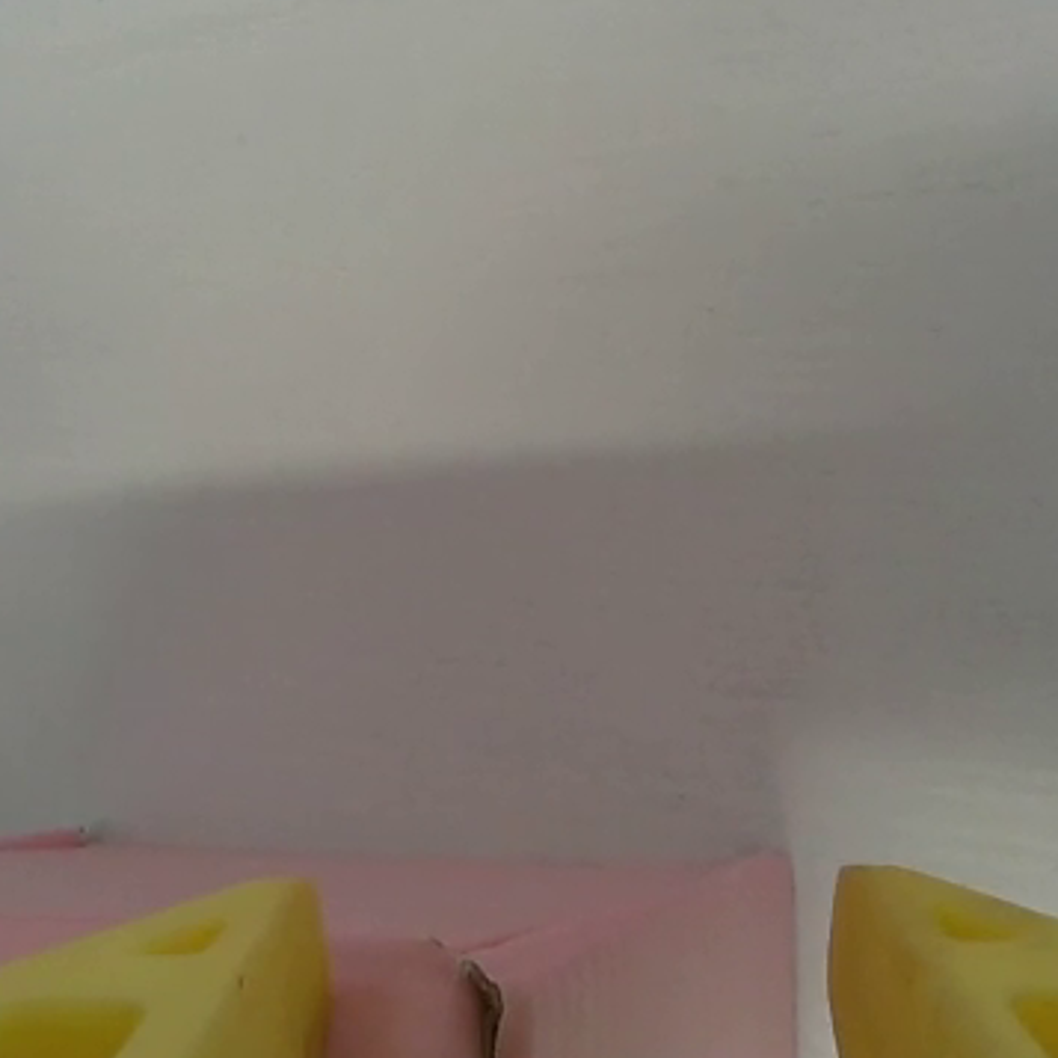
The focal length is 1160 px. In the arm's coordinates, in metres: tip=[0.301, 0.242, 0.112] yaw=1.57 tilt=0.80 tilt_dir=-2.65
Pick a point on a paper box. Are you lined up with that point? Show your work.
Paper box: pixel (623, 1015)
Going straight down, the gripper lands at: (837, 835)
Gap right in the image ≈ -0.005 m
Gap up in the image ≈ -0.012 m
Image right, in the arm's axes = (cos(yaw), sin(yaw)) = (cos(1.57), sin(1.57)) = (0.001, 1.000)
Image up, in the arm's axes = (-sin(yaw), cos(yaw)) = (-1.000, 0.001)
Move = gap right × image right + gap up × image up = -0.005 × (0.001, 1.000) + (-0.012) × (-1.000, 0.001) = (0.012, -0.005) m
New position = tip + move = (0.301, 0.242) + (0.012, -0.005) = (0.313, 0.237) m
Length of the move = √(0.012² + (-0.005)²) = 0.013 m
Lined up (within 0.02 m)? 0.013 < 0.02, so yes
